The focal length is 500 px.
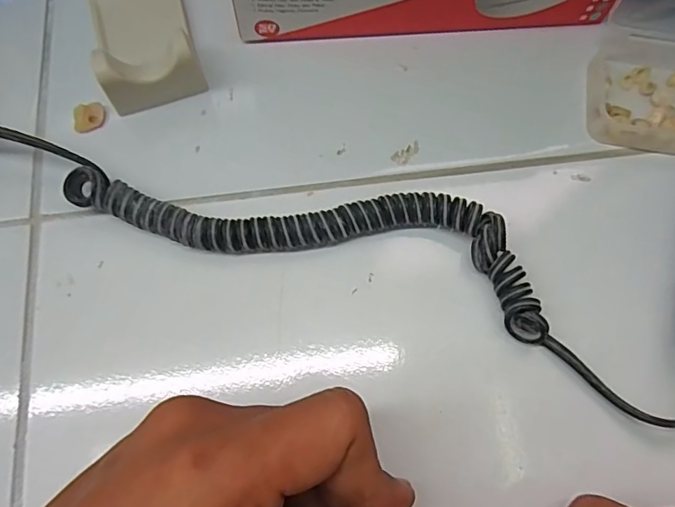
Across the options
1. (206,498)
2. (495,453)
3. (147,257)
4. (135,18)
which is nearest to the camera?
(206,498)

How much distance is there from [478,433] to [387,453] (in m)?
0.039

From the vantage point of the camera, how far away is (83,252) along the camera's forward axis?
0.233 metres

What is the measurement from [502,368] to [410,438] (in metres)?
0.050

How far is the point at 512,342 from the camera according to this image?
0.223 metres

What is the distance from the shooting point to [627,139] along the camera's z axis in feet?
0.821

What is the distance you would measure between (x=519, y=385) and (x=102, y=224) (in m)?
0.203

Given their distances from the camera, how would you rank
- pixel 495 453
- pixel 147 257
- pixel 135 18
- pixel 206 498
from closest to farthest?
pixel 206 498 → pixel 495 453 → pixel 147 257 → pixel 135 18

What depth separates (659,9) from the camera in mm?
269

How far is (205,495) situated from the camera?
133mm

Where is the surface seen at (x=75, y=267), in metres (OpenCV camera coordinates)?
(-0.119, 0.006, 0.231)

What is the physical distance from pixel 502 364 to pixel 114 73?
8.51 inches

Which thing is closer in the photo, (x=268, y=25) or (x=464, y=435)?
(x=464, y=435)

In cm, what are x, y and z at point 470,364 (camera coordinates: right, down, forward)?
(5.8, 4.8, 22.2)

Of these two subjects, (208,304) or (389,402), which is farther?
(208,304)

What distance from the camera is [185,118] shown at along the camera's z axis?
9.91 inches

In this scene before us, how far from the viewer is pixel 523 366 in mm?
222

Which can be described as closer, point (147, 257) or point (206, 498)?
point (206, 498)

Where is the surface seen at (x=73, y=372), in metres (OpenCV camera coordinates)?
(-0.115, 0.052, 0.224)

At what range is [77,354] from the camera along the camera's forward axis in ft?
0.743

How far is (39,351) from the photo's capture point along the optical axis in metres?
0.220

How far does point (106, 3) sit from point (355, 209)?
0.176m

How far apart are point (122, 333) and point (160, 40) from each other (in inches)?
5.93
